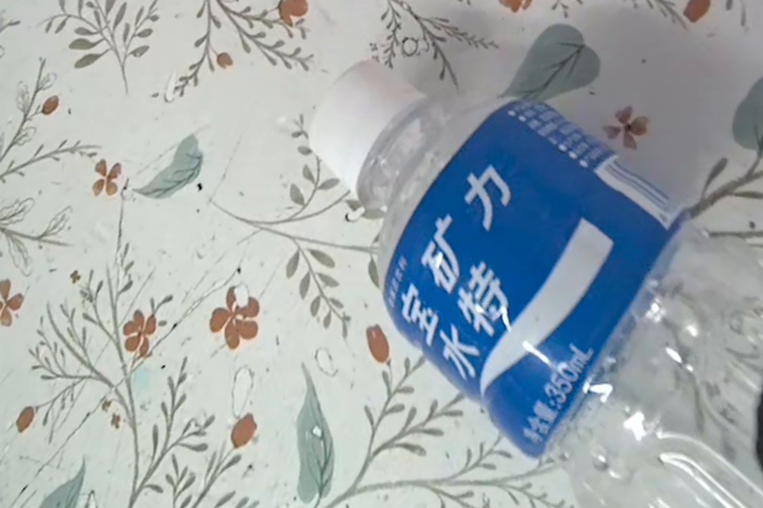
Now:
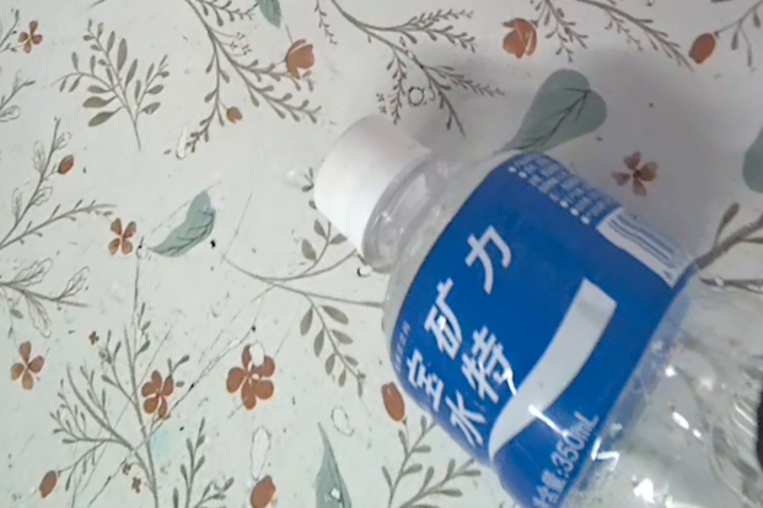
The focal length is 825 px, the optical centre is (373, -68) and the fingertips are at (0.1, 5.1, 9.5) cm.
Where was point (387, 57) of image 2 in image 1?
[382, 7]
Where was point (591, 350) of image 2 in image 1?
[587, 287]
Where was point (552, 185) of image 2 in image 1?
[550, 130]
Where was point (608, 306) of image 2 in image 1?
[605, 245]
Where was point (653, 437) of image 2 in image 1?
[643, 377]
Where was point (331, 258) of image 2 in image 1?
[319, 203]
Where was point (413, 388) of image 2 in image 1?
[405, 324]
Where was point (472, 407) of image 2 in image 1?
[466, 341]
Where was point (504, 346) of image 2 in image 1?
[501, 281]
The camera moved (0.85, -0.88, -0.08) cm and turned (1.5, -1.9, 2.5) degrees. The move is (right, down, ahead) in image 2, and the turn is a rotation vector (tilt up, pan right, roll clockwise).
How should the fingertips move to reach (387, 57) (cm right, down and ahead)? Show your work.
Match in image 1: (382, 7)
Lens distortion: small, but non-square pixels can throw off triangulation
Depth ~ 27.5 cm
Right of the camera ~ 0.5 cm
Down from the camera ~ 3.9 cm
Offset = (right, down, depth) - fingertips = (0.5, 3.9, 27.5) - (0.1, 5.1, 9.5) = (0.4, -1.2, 18.0) cm
Between the fingers? no
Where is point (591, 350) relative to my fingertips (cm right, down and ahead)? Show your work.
Match in image 1: (587, 287)
Lens distortion: small
With the camera's turn undone = (587, 287) rotated by (-1.5, 1.9, -2.5) degrees = (635, 306)
Shift in x = 635 - 591 = 44 px
Pixels from centre = 635 - 373 = 262 px
Depth = (focal length * move right - pixels from centre * move ahead) / shift = (825 * 0.85 - 262 * (-0.08)) / 44 = (701.25 - (-20.96)) / 44 = 722.21 / 44 = 16.4 cm
Right of the camera ~ 4.3 cm
Down from the camera ~ 7.8 cm
Offset = (right, down, depth) - fingertips = (4.3, 7.8, 16.4) - (0.1, 5.1, 9.5) = (4.2, 2.7, 6.9) cm
Between the fingers? no
